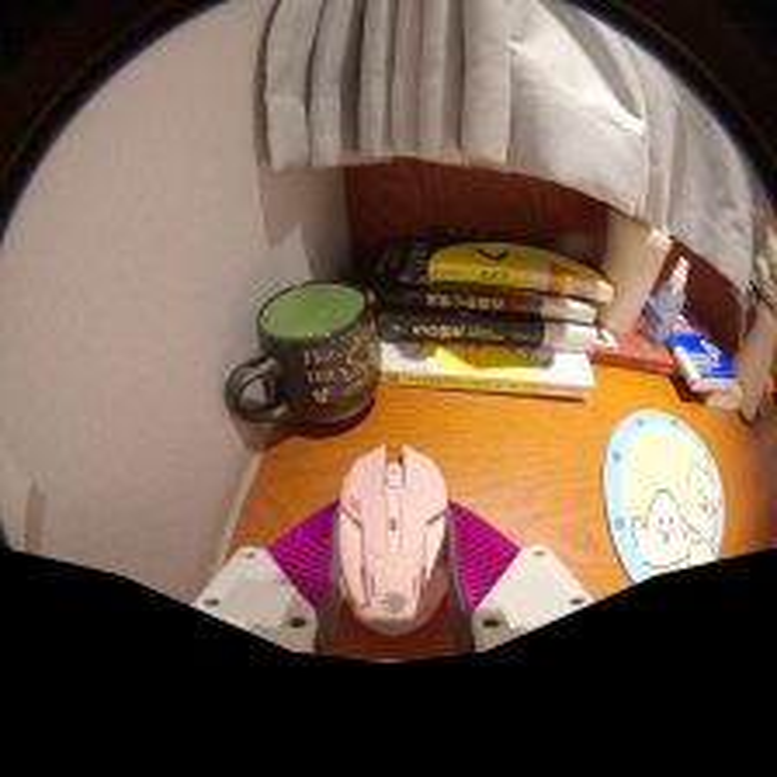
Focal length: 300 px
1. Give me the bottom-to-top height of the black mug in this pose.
About 0.098 metres
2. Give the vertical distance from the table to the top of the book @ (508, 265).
About 0.094 metres
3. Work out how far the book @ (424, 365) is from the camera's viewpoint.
About 0.270 metres
